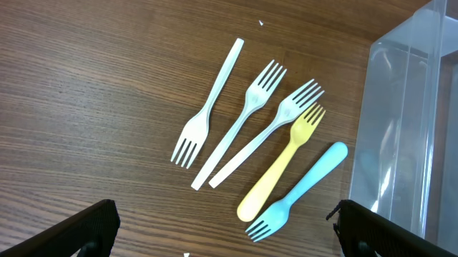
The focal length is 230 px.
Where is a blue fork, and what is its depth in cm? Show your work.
Location: (273, 218)
Edge pixels: (252, 239), (346, 147)
Apparent size = sqrt((346 - 252)^2 + (239 - 147)^2) = 132 px
Physical size: about 15.6 cm
Depth = focal length * physical size / apparent size = 230 * 15.6 / 132 = 27.2 cm
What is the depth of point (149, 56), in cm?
26.1
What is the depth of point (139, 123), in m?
0.249
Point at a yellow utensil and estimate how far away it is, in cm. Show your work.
Location: (305, 123)
Edge pixels: (241, 220), (318, 105)
Apparent size = sqrt((318 - 241)^2 + (220 - 105)^2) = 138 px
Physical size: about 16.5 cm
Depth = focal length * physical size / apparent size = 230 * 16.5 / 138 = 27.5 cm
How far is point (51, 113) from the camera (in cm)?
23.5
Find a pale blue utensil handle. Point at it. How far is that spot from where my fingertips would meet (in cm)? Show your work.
Where the fingertips would meet: pixel (226, 211), depth: about 9.5 cm
Pale blue utensil handle: pixel (334, 155), depth: about 27.6 cm
Ahead = object depth - fingertip depth = 27.6 - 9.5 = 18.1 cm
Right of the fingertips: about 12.7 cm
Down from the fingertips: about -0.2 cm
Straight-line distance = sqrt(ahead^2 + right^2 + down^2) = sqrt(18.1^2 + 12.7^2 + (-0.2)^2) = 22.1 cm
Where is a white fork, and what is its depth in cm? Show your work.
Location: (260, 91)
Edge pixels: (194, 189), (277, 64)
Apparent size = sqrt((277 - 194)^2 + (189 - 64)^2) = 150 px
Physical size: about 17.8 cm
Depth = focal length * physical size / apparent size = 230 * 17.8 / 150 = 27.3 cm
